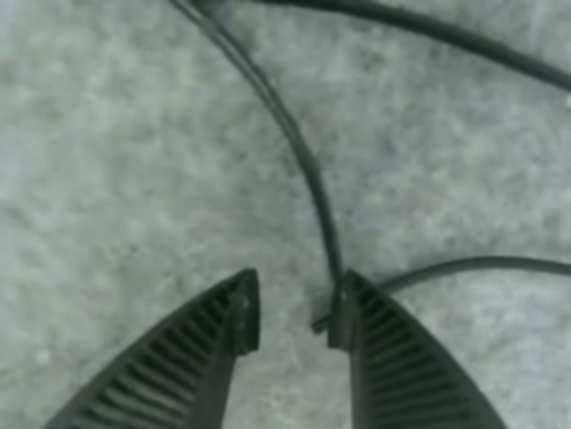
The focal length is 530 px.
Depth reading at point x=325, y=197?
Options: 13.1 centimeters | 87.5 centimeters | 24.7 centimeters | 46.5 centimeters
13.1 centimeters
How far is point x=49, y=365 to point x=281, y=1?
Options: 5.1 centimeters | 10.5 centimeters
10.5 centimeters
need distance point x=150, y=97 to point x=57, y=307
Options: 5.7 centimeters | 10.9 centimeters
5.7 centimeters
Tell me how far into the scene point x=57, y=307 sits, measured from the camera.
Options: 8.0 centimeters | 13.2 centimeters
13.2 centimeters
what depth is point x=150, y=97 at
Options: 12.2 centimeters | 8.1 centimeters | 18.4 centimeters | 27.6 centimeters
12.2 centimeters
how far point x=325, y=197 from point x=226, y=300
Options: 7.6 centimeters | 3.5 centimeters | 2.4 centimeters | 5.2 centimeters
3.5 centimeters
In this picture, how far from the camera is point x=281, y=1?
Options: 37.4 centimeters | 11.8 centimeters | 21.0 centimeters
11.8 centimeters
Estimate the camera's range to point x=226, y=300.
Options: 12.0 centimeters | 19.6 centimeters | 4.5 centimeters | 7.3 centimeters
12.0 centimeters
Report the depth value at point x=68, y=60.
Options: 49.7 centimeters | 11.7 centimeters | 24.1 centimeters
11.7 centimeters
